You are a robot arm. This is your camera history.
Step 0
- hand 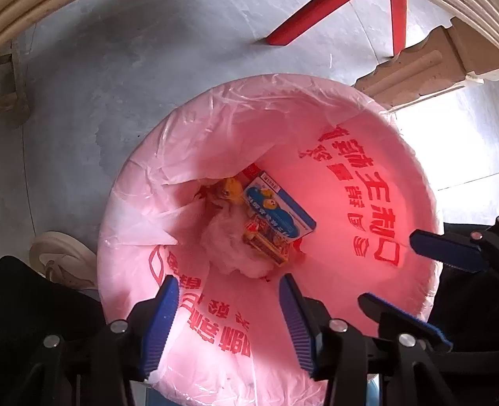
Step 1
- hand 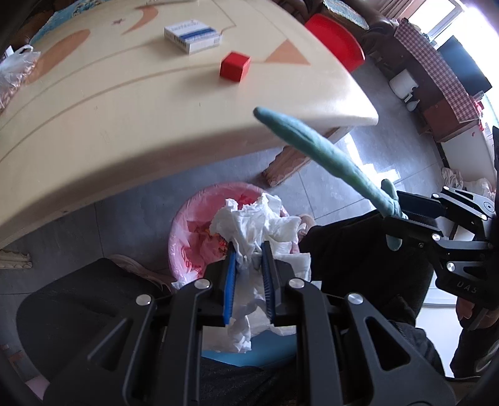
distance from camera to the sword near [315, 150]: 3.1 inches
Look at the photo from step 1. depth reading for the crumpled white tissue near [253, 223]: 4.3 inches
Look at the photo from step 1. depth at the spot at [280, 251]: 4.8 inches
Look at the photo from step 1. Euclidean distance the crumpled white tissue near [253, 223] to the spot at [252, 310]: 2.1 inches
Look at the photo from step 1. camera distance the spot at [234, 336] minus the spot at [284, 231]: -1.2 inches
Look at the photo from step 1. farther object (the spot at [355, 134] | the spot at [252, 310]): the spot at [355, 134]
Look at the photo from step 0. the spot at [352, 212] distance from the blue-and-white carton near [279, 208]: 4.7 inches
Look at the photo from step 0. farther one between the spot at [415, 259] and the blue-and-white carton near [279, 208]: the blue-and-white carton near [279, 208]
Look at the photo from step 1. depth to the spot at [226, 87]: 8.3 inches
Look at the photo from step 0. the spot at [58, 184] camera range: 13.8 inches
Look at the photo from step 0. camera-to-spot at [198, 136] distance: 5.5 inches
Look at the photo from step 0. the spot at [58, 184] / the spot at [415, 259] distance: 21.3 inches
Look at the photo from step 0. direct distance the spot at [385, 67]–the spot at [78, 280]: 21.2 inches
